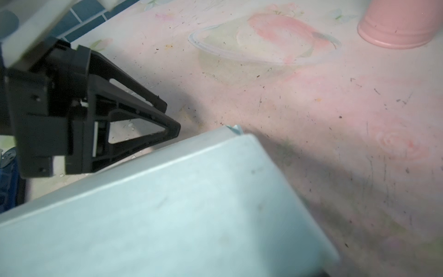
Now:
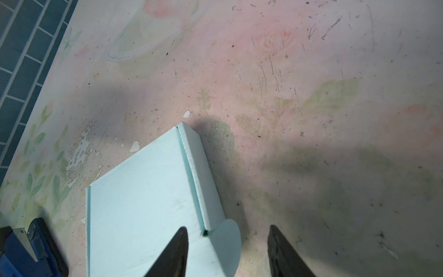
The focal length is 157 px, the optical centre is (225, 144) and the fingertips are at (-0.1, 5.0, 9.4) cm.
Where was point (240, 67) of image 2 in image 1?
[343, 145]
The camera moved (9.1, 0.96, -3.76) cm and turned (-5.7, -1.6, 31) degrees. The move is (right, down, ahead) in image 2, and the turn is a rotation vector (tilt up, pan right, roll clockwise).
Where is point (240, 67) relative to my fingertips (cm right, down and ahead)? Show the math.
Match in image 1: (343, 145)
Lens distortion: small
With the camera's turn undone = (343, 145) rotated by (5.7, 1.6, -31) degrees = (331, 65)
Parallax in x = 331 - 240 = 91 px
Pixels from centre = 331 - 225 = 106 px
Depth = (focal length * move right - pixels from centre * move ahead) / parallax = (157 * 9.1 - 106 * (-3.76)) / 91 = (1428.7 - (-398.56)) / 91 = 1827.26 / 91 = 20.1 cm
Right of the camera ≈ 2.0 cm
Down from the camera ≈ -9.3 cm
From the fingertips = (right, down, depth) - fingertips = (2.0, -9.3, 20.1) - (-0.1, 5.0, 9.4) = (2.1, -14.3, 10.7) cm
Would closing now pinch that exact spot? no
